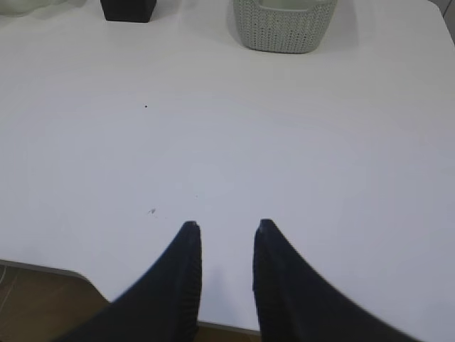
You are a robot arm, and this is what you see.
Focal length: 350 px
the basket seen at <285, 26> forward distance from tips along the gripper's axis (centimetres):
41.8
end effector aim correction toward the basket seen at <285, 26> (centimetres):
right 9.1; up 3.7
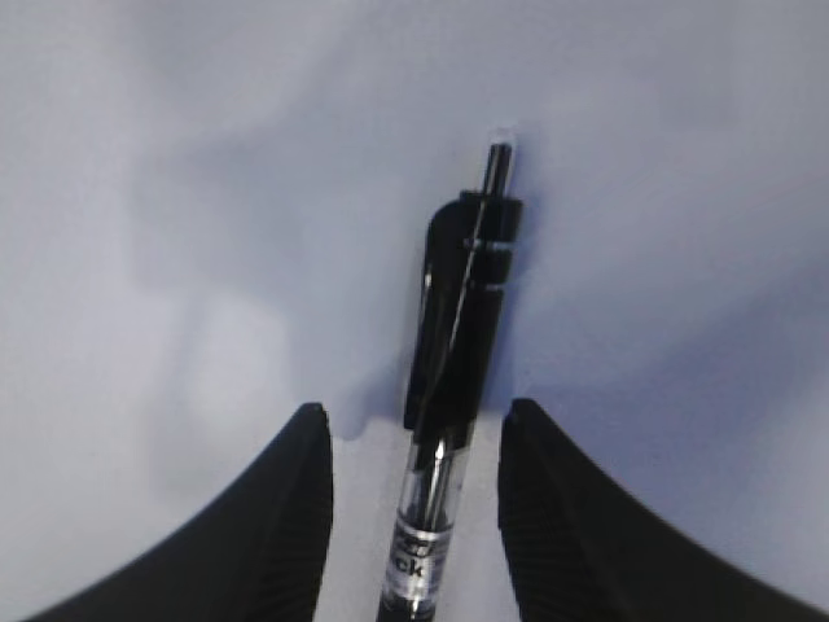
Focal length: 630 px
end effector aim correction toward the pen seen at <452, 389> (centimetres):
right 0.8; up 0.6
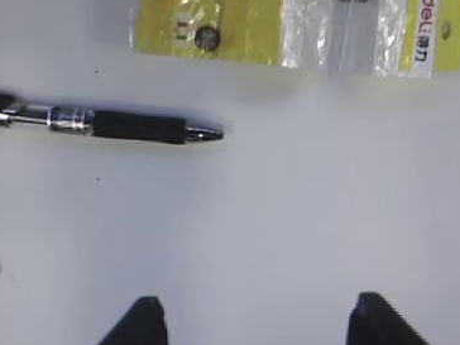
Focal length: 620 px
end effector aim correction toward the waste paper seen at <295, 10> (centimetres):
right 1.9; up 3.4
